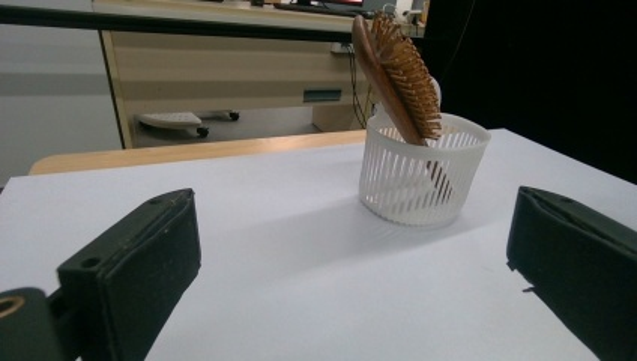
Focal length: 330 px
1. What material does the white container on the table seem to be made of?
Plastic
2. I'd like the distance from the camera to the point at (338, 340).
22.1 cm
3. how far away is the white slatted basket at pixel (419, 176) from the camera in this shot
31.0 cm
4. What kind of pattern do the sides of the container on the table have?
The sides have narrow vertical slots running around them.
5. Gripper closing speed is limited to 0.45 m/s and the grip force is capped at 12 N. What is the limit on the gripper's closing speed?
0.45 m/s
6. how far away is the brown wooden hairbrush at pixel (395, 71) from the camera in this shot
24.8 cm
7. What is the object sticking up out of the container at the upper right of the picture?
It is a brown hairbrush.
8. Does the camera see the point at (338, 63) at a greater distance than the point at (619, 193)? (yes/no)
Yes
